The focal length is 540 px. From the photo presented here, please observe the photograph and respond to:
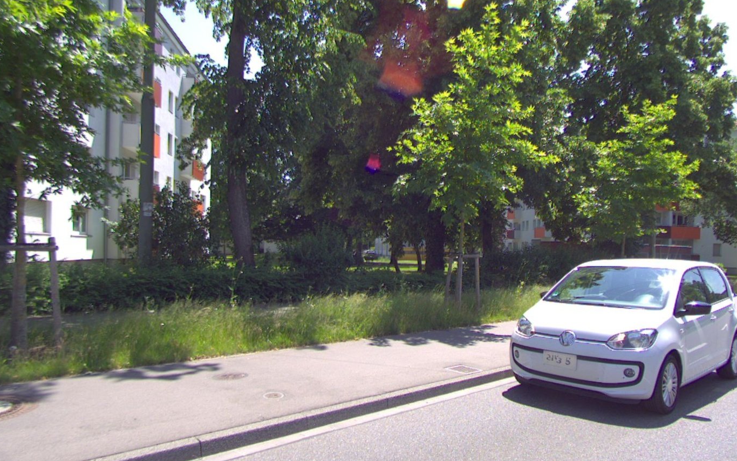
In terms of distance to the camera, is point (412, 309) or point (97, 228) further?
point (97, 228)

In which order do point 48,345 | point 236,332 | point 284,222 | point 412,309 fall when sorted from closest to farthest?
point 48,345
point 236,332
point 412,309
point 284,222

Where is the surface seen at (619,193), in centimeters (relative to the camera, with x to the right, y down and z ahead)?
(788, -111, 1731)

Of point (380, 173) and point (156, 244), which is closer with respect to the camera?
point (156, 244)

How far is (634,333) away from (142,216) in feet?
35.9

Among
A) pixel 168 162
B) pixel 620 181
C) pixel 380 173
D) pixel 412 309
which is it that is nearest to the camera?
pixel 412 309

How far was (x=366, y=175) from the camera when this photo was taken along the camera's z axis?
19.2 meters

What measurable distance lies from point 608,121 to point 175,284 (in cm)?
2622

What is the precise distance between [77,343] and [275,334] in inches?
99.4

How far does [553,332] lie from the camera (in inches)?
229

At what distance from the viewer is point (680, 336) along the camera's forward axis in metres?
5.44

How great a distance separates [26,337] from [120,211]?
7.83 meters

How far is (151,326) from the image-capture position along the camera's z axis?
22.6 feet

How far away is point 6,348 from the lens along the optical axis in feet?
20.6

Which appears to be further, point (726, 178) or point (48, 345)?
point (726, 178)

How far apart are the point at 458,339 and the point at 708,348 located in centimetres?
343

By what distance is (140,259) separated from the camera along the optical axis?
438 inches

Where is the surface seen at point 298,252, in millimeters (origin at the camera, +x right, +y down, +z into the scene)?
(-1778, 540, 13521)

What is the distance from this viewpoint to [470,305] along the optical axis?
40.1 ft

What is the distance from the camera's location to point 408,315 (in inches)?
384

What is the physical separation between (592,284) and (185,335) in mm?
5425

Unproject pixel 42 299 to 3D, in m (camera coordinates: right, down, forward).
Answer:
(-5.79, 1.17, 9.20)

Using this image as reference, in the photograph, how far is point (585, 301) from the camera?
6.03 meters
